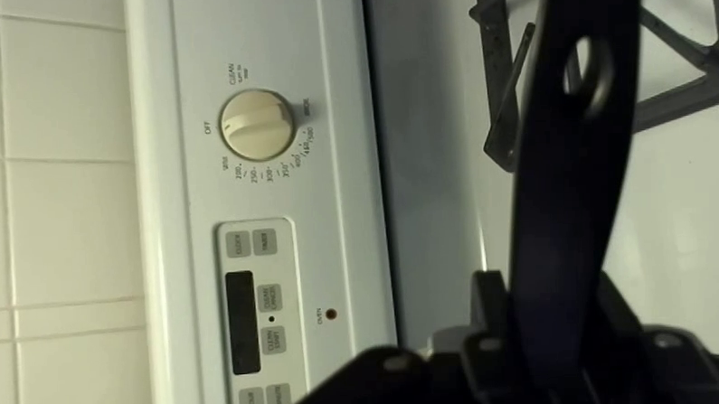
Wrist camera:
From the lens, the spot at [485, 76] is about 57.6 cm away.
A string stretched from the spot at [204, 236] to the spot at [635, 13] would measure 43.7 cm.
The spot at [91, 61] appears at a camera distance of 62.7 cm.
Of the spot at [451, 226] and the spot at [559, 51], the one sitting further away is the spot at [451, 226].
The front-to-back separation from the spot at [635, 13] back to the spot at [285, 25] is 42.7 cm.
